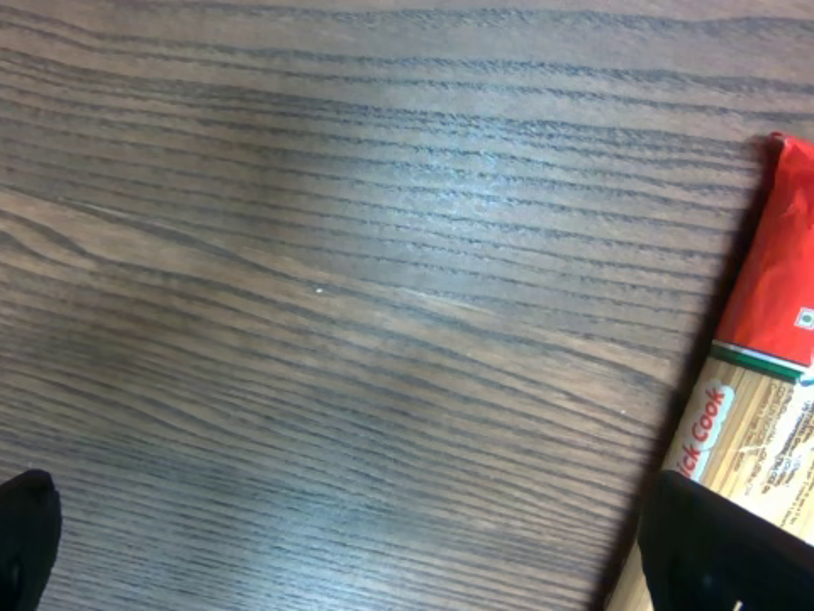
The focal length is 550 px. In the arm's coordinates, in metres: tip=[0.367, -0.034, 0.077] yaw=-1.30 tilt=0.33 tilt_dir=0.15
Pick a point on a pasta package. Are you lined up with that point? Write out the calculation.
Pasta package: at (777, 438)
Spot straight below the gripper: (328, 376)
Gap right in the image ≈ 0.137 m
Gap up in the image ≈ -0.013 m
Image right, in the arm's axes = (cos(yaw), sin(yaw)) = (cos(-1.30), sin(-1.30)) = (0.267, -0.964)
Image up, in the arm's axes = (-sin(yaw), cos(yaw)) = (0.964, 0.267)
Move = gap right * image right + gap up * image up = 0.137 * (0.267, -0.964) + (-0.013) * (0.964, 0.267) = (0.024, -0.136) m
Target = tip + move = (0.367, -0.034) + (0.024, -0.136) = (0.391, -0.170) m
Distance to move = sqrt(0.024^2 + (-0.136)^2) = 0.138 m
Lined up (within 0.02 m)? 0.138 >= 0.02, so no
